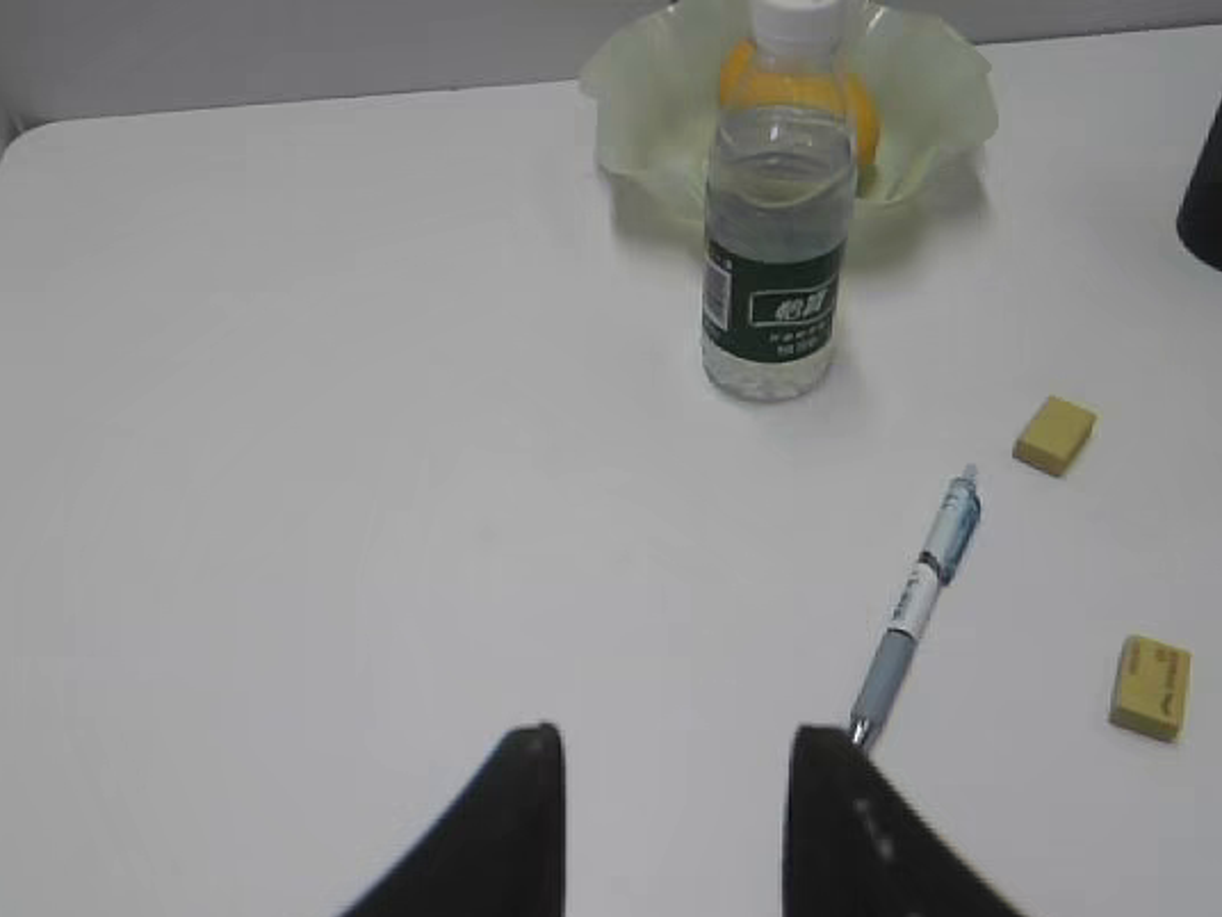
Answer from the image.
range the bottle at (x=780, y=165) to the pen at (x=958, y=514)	15.2 cm
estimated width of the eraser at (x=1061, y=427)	2.3 cm
